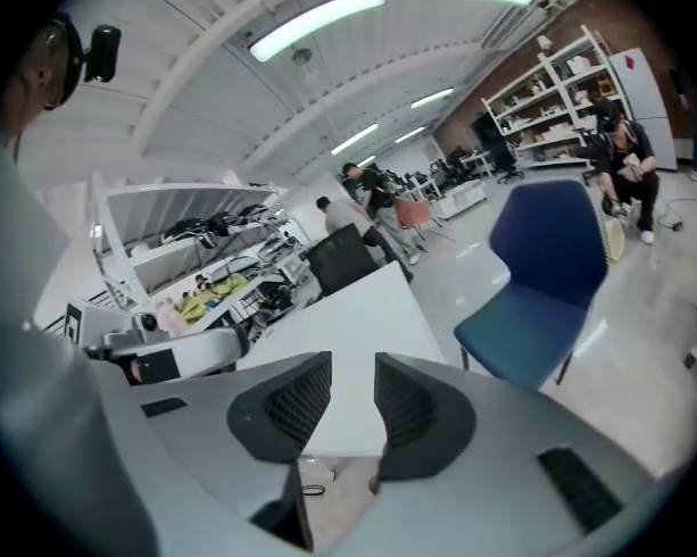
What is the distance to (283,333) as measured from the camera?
28.83 inches

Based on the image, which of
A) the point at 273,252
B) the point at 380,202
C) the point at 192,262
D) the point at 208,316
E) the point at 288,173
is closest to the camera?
the point at 208,316

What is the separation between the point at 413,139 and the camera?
4390 millimetres

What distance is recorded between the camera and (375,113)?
3.014 m

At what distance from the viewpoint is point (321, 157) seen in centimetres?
406.3

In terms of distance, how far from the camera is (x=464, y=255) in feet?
5.893

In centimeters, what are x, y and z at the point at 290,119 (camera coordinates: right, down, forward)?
(-95.7, -254.0, 206.3)

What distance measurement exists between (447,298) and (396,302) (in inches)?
50.32

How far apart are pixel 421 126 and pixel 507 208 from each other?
6.172 m

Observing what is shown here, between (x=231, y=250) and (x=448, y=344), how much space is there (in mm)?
2197

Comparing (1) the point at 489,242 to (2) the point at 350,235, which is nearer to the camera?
(1) the point at 489,242

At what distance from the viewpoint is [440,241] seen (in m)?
2.432

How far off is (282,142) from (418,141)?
4555 mm

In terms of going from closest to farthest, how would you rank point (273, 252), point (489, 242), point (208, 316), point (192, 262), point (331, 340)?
point (331, 340) < point (489, 242) < point (208, 316) < point (192, 262) < point (273, 252)

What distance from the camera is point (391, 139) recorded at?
14.761ft

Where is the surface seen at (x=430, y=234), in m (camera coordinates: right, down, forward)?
(1.494, -0.792, 2.884)

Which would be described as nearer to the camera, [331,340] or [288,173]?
[331,340]

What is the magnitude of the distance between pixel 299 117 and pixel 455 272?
318.9 cm

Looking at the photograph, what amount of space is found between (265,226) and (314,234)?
175.13 inches

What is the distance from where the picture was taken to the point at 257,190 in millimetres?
1690

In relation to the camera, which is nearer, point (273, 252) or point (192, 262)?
point (192, 262)

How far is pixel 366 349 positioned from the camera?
1.225 feet

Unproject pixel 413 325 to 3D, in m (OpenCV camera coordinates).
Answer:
(0.139, 0.103, 0.351)
